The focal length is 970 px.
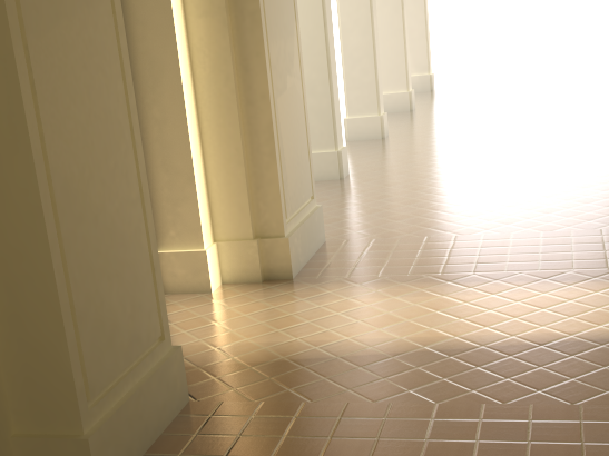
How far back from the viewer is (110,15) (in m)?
6.04

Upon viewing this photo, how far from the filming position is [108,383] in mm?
5726

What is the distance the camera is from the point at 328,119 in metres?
14.6

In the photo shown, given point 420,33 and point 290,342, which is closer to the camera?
point 290,342

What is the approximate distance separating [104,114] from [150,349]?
1.60m

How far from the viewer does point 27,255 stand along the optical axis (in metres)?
5.19

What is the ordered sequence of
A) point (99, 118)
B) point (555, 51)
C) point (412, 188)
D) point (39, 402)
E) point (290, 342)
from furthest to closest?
point (555, 51), point (412, 188), point (290, 342), point (99, 118), point (39, 402)

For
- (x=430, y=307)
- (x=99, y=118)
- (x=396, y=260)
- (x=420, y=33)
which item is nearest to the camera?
(x=99, y=118)

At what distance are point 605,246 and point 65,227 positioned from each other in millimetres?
6084

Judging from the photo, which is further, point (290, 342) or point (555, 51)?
point (555, 51)

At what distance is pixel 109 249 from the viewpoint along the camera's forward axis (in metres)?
5.84

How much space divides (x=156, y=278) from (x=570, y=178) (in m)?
7.96

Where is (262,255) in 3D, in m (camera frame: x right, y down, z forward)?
(-0.42, 0.28, 9.68)

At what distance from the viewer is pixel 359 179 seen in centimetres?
1456

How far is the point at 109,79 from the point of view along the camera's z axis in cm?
598

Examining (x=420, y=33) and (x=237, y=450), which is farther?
(x=420, y=33)

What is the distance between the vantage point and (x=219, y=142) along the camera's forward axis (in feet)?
31.0

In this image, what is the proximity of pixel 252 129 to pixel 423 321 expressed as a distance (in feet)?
8.79

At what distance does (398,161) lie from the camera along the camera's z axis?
15703 millimetres

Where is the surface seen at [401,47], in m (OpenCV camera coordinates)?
(2.08, -3.89, 21.71)

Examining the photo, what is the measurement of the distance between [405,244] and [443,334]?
295 cm

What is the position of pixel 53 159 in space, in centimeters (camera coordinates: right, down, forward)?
(-135, -37, 525)

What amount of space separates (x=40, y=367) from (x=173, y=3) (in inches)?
180
